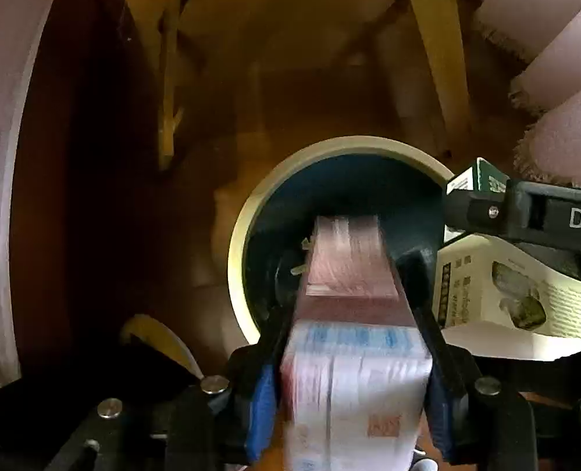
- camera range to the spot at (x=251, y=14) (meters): 0.240
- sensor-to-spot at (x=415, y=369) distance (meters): 0.084
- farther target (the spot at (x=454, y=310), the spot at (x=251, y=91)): spot at (x=251, y=91)
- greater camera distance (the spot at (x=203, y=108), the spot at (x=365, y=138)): spot at (x=203, y=108)
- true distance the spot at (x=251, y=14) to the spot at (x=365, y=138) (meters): 0.151
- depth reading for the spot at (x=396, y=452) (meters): 0.089
